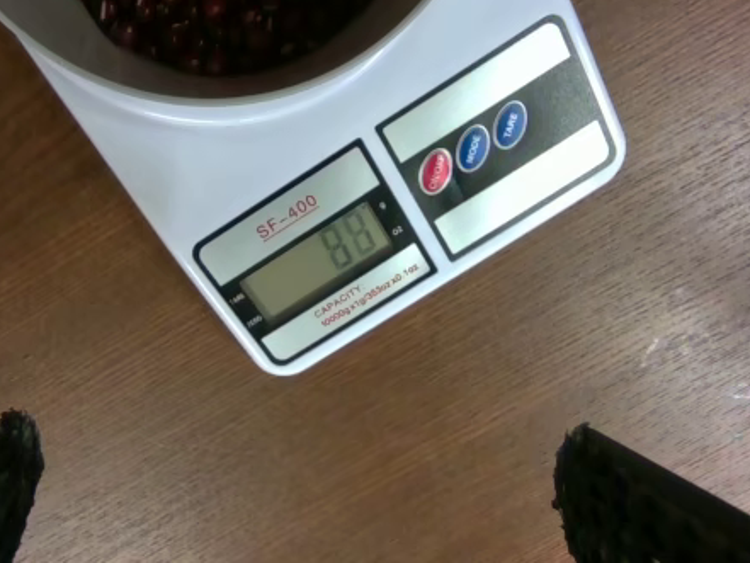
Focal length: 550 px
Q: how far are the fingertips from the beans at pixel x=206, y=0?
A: 117 millimeters
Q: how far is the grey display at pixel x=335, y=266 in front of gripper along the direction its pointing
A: 103 millimeters
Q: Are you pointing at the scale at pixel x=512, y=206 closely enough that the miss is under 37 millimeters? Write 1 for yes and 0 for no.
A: 0
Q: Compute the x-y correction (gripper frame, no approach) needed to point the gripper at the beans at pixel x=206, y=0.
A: left by 27 millimeters, up by 69 millimeters
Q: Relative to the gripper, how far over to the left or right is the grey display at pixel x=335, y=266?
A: right by 10 millimeters
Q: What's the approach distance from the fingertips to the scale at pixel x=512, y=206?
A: 111 millimeters
